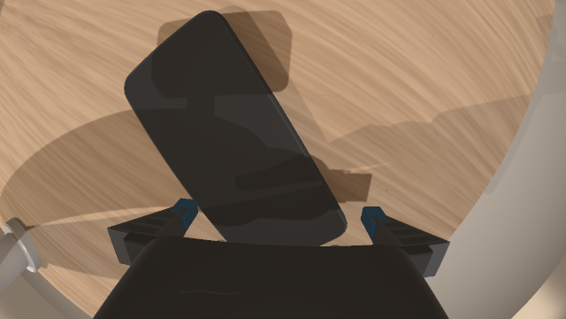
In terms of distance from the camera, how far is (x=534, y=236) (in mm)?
1217

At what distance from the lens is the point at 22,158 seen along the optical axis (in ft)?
0.460

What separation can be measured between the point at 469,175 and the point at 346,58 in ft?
0.397

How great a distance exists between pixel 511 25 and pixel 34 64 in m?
0.388

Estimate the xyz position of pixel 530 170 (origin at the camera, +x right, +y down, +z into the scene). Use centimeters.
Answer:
(178.0, 8.0, 101.7)

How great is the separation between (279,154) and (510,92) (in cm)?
17.6

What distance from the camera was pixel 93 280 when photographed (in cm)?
18.7

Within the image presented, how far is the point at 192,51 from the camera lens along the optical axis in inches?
4.17

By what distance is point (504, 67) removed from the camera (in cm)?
10.5

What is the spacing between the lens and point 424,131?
0.123 m

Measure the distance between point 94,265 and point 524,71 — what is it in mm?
436

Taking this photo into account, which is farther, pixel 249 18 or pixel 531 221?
pixel 531 221

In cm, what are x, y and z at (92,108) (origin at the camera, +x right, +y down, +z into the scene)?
(-13.3, -3.6, 12.4)

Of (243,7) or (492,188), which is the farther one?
(492,188)

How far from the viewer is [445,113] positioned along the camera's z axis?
11.9cm

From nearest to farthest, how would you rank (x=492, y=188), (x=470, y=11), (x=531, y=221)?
(x=470, y=11) → (x=492, y=188) → (x=531, y=221)

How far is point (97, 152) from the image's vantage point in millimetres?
135
